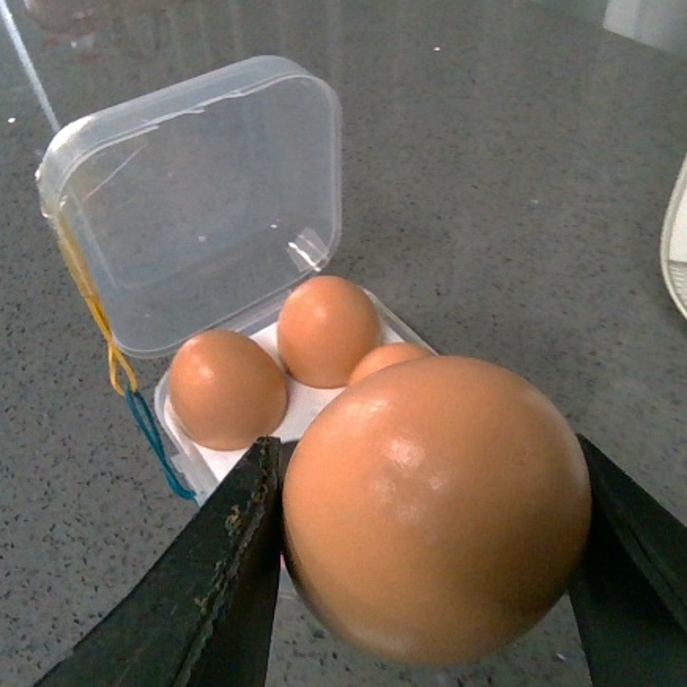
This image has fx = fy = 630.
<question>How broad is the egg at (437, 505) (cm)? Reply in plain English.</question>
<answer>About 4.2 cm.</answer>
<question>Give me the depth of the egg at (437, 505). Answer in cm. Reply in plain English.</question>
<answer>I'd estimate 7.4 cm.</answer>
